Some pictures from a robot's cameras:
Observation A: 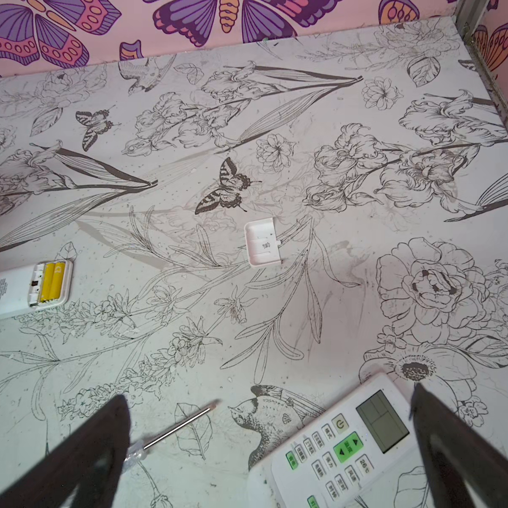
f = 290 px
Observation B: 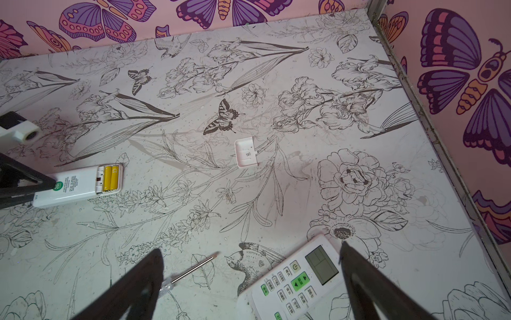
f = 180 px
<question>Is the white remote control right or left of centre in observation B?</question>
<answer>left</answer>
